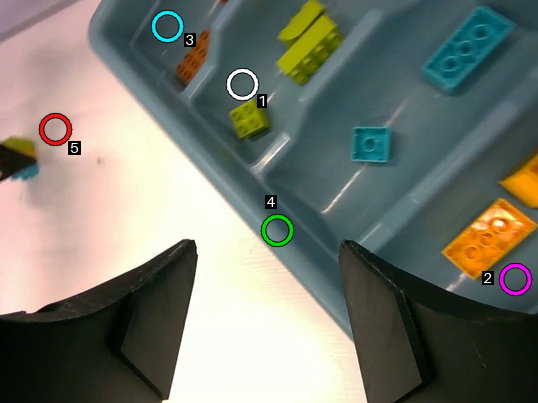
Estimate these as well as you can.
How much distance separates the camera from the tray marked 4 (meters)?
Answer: 0.270
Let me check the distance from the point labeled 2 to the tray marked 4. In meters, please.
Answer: 0.197
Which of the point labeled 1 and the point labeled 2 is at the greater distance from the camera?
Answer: point labeled 1
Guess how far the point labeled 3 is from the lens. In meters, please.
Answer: 0.396
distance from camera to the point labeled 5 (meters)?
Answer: 0.522
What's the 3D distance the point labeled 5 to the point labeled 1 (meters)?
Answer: 0.346
